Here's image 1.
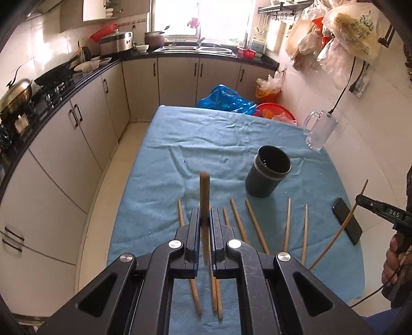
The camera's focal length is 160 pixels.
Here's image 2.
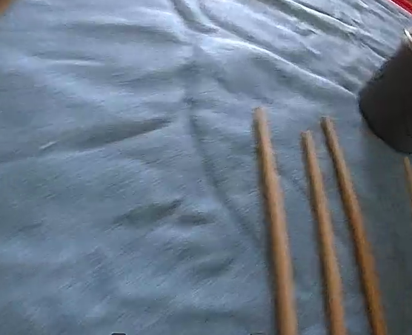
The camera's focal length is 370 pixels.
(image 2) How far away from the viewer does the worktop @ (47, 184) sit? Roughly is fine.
17 cm
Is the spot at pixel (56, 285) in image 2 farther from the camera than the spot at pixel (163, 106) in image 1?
No
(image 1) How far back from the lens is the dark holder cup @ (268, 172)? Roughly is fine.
29 cm
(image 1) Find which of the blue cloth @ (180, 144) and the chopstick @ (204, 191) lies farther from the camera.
The blue cloth
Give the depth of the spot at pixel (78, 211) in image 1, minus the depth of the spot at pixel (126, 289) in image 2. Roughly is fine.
62 cm
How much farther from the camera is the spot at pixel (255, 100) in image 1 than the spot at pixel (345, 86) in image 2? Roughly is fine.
110 cm
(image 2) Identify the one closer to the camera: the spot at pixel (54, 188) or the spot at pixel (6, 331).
The spot at pixel (6, 331)
